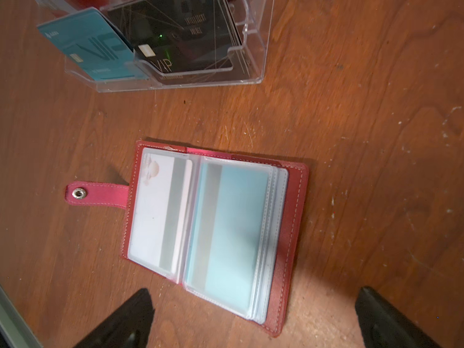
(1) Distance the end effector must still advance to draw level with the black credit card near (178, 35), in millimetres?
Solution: Approx. 105 mm
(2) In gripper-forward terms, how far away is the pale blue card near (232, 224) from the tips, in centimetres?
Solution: Approx. 5.4 cm
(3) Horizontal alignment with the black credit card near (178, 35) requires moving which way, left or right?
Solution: Left
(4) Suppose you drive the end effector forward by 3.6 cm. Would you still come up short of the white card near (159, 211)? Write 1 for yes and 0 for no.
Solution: 1
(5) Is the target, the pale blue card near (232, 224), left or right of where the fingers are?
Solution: Left
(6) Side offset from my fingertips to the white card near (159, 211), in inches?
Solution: Left: 3.0 in
